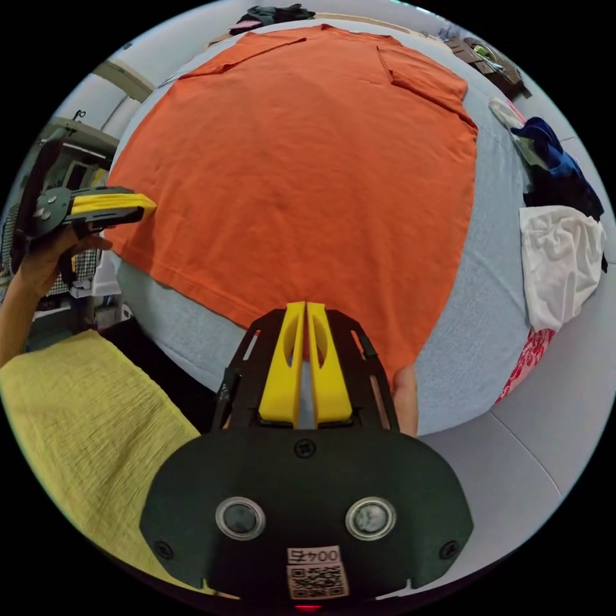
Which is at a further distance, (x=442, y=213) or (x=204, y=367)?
(x=204, y=367)

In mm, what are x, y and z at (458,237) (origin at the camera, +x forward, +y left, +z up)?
(178, -198, 101)

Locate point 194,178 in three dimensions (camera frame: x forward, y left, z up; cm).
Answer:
(18.6, 17.0, 19.8)

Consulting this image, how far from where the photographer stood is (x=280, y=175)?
0.183 m

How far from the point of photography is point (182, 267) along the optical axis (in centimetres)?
20.9

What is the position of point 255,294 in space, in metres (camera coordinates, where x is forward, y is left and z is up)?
(0.211, 0.067, 0.023)

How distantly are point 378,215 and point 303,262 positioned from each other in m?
0.107

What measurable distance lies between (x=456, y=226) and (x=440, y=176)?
3.02 inches

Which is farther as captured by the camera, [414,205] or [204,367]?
[204,367]

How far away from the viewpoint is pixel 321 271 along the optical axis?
202 mm

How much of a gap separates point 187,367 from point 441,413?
0.443 meters

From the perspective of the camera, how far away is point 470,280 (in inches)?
7.60

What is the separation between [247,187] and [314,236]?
0.365ft

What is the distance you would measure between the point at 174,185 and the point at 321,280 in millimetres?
278

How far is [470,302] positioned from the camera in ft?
0.654

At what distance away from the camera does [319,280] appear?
20.4cm

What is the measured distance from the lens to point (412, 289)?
7.74 inches

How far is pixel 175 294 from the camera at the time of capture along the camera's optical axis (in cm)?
22.0

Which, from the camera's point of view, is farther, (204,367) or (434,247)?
(204,367)

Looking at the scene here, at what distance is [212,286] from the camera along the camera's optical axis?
0.697 feet

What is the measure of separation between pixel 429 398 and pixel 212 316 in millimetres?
349
